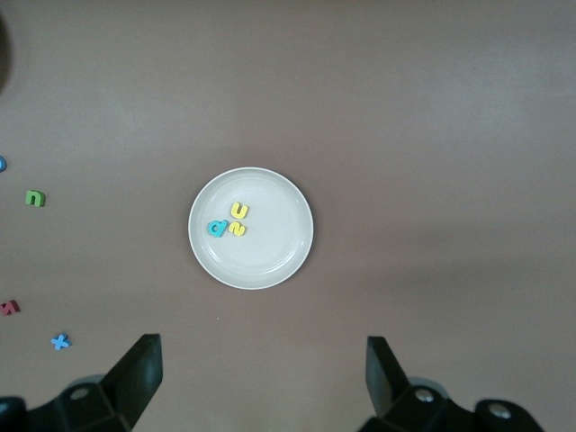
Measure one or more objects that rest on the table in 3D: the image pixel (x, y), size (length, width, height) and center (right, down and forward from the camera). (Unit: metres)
1. white plate: [267, 237], [0.194, 0.192, 0.021], [-0.059, 0.022, 0.569] m

